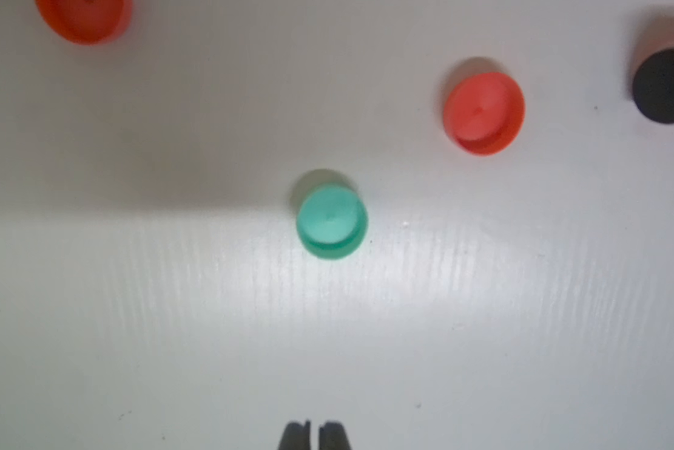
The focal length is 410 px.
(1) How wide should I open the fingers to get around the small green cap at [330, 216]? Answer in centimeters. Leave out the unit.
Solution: 2.6
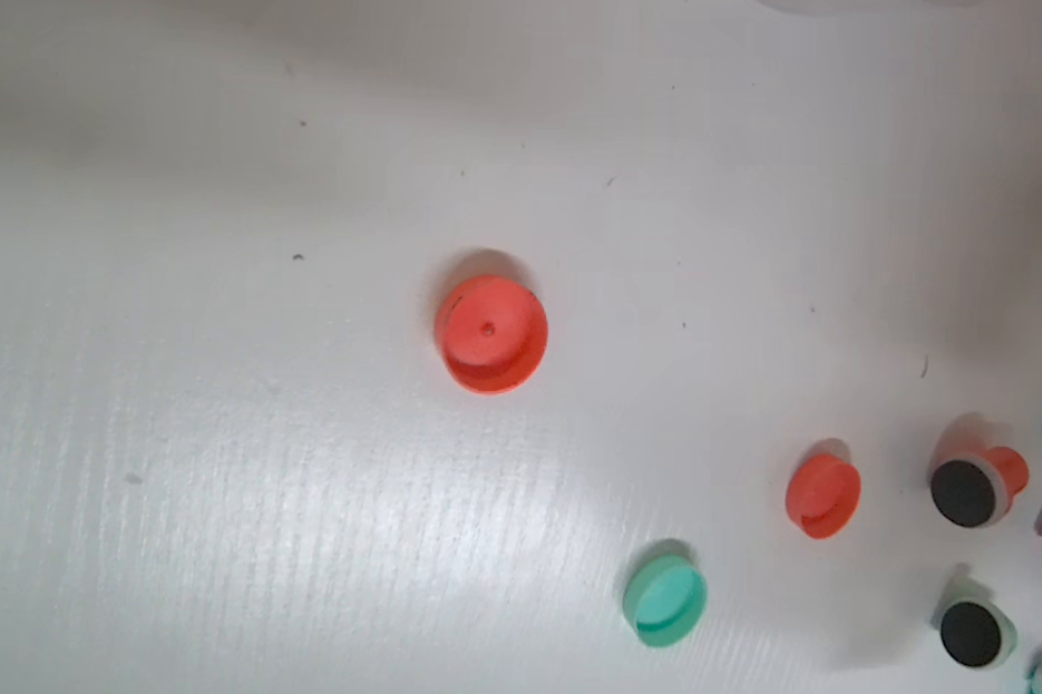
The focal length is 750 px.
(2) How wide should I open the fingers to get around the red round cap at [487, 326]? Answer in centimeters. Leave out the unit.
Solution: 2.6
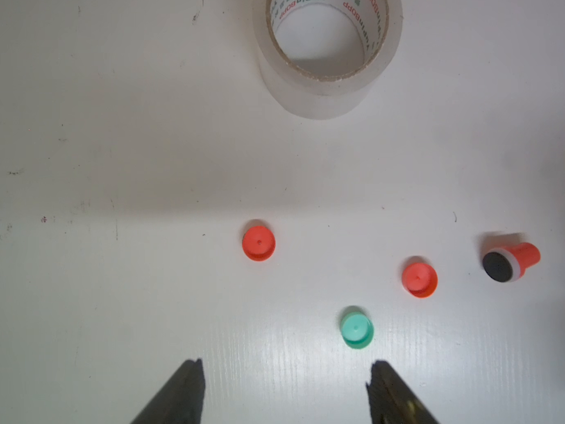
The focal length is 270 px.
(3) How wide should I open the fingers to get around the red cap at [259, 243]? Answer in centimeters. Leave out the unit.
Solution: 2.7
